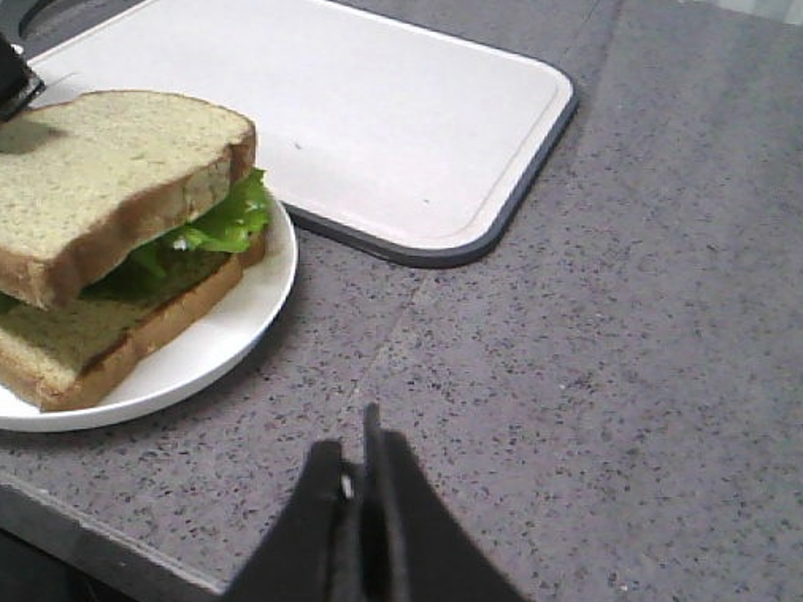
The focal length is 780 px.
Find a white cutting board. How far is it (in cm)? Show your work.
Position in the image: (405, 135)
Opposite edges: (66, 42), (530, 179)
Size in the image = √((530 - 66)² + (179 - 42)²) = 484 px
Physical size ≈ 30.2 cm
Depth = focal length · physical size / size in the image = 780 · 30.2 / 484 = 48.7 cm
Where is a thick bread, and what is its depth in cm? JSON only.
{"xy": [35, 202], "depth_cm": 27.8}
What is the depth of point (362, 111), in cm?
47.0
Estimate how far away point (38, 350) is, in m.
0.29
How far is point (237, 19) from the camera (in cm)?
54.7
